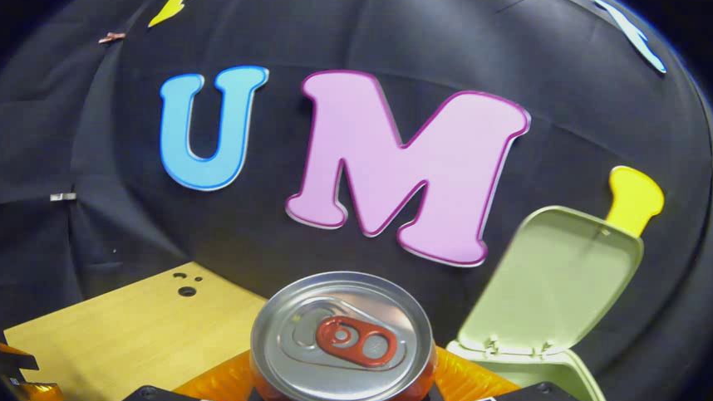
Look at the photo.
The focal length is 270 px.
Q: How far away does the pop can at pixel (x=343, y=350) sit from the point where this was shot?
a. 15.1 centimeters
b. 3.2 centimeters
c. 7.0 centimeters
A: c
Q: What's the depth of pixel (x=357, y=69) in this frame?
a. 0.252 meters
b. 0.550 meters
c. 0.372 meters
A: c
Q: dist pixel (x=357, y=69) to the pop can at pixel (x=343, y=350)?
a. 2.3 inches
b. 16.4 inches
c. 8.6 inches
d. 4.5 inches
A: b
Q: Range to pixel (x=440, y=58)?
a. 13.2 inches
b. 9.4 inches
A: a
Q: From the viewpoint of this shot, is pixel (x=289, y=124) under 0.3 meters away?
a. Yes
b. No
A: b
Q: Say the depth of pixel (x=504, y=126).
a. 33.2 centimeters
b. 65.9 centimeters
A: a
